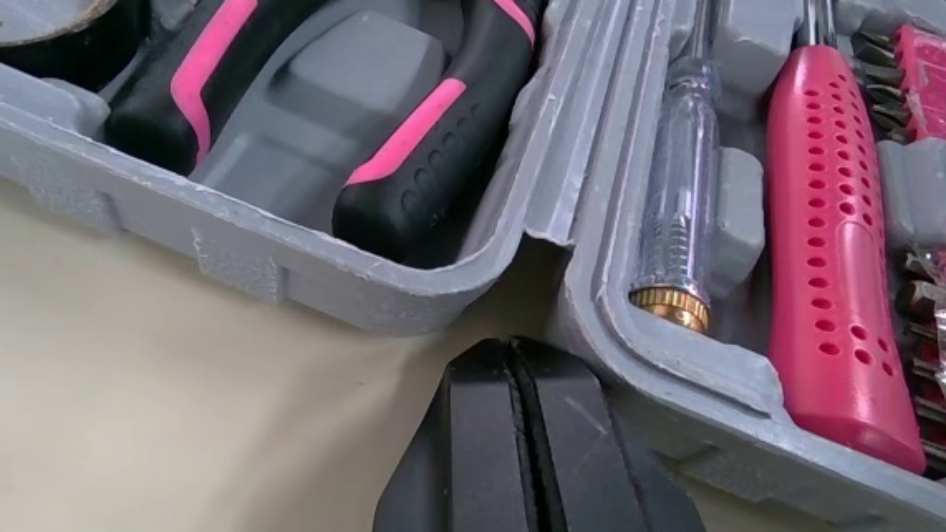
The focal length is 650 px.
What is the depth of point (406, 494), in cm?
6.9
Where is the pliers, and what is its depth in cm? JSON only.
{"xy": [410, 135], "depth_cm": 9.2}
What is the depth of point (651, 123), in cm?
10.7
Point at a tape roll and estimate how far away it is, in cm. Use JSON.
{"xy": [100, 37], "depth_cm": 9.6}
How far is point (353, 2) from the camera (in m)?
0.126
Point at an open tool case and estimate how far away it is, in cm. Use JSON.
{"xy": [244, 246], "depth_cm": 8.2}
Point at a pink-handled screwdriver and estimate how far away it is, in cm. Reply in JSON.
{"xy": [832, 226], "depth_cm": 10.9}
